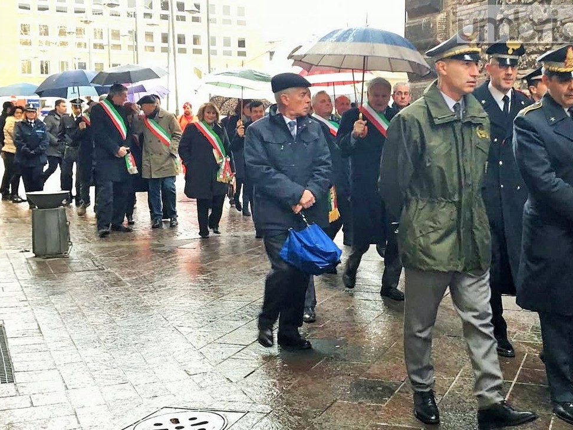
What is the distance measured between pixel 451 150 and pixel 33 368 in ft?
9.46

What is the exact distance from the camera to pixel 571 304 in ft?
13.8

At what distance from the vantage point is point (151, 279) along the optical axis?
7.89 m

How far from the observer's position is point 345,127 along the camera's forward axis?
7.29 m

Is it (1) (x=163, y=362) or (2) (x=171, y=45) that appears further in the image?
(2) (x=171, y=45)

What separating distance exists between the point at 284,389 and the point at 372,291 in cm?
275

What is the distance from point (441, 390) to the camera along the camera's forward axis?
4.65 m

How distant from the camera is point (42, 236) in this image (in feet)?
29.6

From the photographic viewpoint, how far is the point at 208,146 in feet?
36.0

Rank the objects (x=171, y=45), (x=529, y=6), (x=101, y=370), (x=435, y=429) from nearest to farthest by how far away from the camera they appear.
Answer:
(x=435, y=429) < (x=101, y=370) < (x=529, y=6) < (x=171, y=45)

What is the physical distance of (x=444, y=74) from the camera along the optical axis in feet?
13.7

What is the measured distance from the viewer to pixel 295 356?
5.33 metres

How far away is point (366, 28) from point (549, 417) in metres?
3.83

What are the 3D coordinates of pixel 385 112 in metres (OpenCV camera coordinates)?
(0.86, -0.89, 7.08)

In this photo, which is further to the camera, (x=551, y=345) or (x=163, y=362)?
(x=163, y=362)

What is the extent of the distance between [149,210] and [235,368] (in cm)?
854

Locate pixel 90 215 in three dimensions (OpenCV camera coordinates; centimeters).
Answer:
(-320, 1, 1333)

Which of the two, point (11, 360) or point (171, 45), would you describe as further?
point (171, 45)

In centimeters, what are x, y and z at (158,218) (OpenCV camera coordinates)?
(-185, 5, 1179)

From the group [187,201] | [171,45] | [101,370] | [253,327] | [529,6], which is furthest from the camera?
[171,45]

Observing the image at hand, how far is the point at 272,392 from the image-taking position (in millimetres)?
4622

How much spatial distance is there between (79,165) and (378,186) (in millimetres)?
10211

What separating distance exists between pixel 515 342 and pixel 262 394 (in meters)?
2.05
